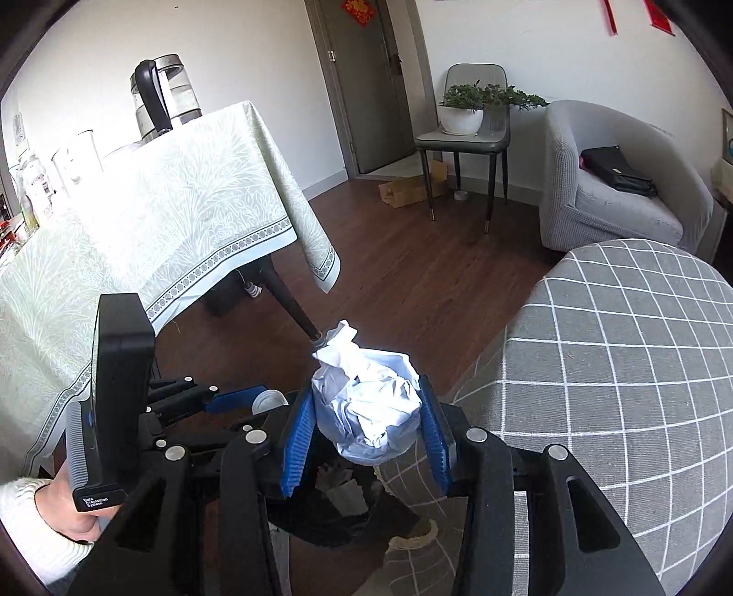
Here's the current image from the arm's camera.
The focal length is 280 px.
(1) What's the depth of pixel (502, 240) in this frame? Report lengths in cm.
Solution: Close to 113.8 centimetres.
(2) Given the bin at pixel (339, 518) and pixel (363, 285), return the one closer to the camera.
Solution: The closer one is the bin at pixel (339, 518).
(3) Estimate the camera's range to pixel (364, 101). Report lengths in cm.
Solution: Maybe 187.8 centimetres.
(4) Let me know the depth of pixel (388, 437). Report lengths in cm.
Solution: About 9.4 centimetres.
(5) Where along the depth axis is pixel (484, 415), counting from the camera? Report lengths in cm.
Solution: Estimated at 13.6 centimetres.
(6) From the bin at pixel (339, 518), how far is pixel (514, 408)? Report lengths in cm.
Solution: It's about 54.8 centimetres.
